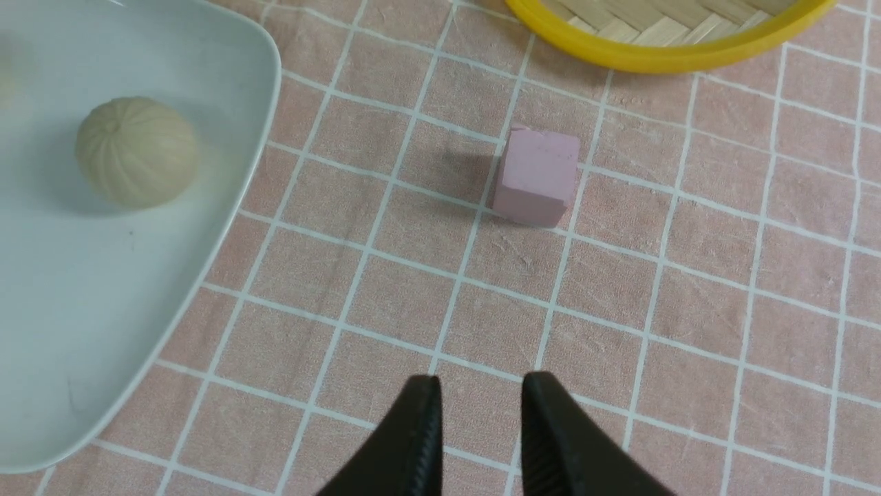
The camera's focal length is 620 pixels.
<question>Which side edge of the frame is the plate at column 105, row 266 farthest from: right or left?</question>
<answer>Right</answer>
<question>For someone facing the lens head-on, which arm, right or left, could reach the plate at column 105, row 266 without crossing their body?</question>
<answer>Right</answer>
